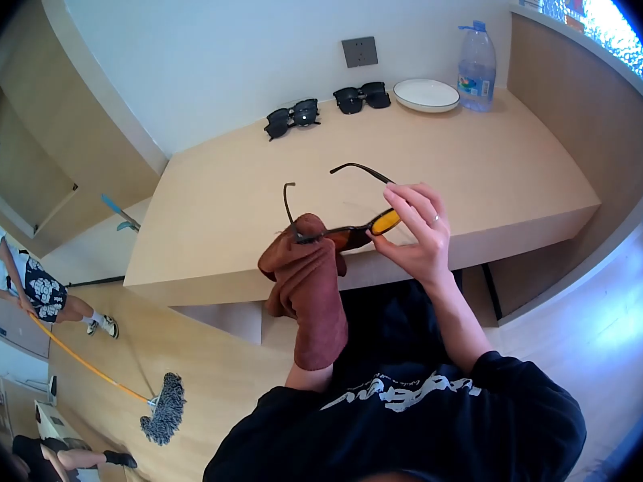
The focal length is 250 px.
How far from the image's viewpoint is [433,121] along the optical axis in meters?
0.497

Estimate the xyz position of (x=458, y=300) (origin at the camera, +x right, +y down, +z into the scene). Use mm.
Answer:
(198, 85, 311)

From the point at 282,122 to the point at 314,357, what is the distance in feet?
1.731

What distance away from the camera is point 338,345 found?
0.352 m

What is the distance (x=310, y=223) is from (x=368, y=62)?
1.716 feet

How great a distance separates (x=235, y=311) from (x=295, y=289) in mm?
725

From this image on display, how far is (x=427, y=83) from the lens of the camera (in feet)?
1.633

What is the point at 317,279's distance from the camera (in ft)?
0.896

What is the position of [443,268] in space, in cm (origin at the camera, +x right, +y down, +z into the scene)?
(15.6, 3.5, 28.9)

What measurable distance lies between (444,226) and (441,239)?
19 millimetres

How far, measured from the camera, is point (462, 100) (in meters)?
0.462

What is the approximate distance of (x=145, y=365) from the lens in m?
1.041

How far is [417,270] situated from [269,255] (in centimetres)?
18.6

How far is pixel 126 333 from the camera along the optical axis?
993mm

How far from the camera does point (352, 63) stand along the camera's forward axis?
0.515 m

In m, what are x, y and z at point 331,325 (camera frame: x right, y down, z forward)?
(0.014, 0.113, 0.316)

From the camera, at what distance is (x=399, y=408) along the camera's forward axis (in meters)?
0.239
